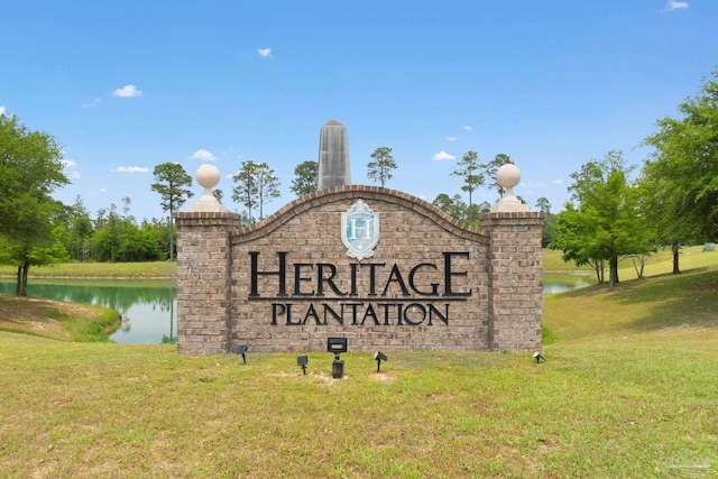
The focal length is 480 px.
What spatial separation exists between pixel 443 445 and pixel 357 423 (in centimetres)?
99

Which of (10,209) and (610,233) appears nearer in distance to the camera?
(10,209)

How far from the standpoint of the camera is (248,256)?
345 inches

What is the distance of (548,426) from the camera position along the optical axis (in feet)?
16.9

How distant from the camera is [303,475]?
440 centimetres

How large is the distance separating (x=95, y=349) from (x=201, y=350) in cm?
302

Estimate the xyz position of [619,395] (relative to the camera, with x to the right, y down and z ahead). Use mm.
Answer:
(3268, 1954, 5965)

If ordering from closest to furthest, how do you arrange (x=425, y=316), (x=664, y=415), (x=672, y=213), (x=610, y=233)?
(x=664, y=415) < (x=425, y=316) < (x=672, y=213) < (x=610, y=233)

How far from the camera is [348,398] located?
593 centimetres

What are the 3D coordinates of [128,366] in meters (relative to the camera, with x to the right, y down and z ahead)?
(-3.67, 2.02, 7.58)

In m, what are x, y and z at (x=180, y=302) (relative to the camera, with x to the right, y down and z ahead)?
(-3.19, 1.12, 8.48)

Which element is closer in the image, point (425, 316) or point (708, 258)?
point (425, 316)

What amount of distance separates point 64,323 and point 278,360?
60.3ft

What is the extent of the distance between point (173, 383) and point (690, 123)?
826 inches

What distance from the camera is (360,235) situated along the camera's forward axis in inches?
345

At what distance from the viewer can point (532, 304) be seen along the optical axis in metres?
8.48

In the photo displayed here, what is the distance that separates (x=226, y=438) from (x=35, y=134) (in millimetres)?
23749

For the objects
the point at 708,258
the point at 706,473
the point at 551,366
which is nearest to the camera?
the point at 706,473

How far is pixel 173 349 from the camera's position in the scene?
990 centimetres

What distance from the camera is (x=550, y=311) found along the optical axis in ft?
82.7

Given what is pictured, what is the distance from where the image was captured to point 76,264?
61375 mm

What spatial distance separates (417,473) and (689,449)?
2720 mm
